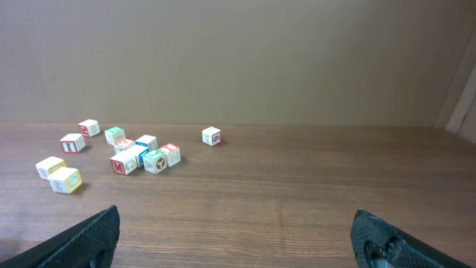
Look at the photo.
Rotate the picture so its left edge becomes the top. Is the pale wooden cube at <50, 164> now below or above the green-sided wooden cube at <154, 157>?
above

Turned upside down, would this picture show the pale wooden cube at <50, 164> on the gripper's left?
no

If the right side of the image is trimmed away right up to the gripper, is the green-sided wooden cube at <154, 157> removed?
no

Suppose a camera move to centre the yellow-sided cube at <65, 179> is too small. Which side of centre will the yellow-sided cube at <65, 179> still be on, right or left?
left

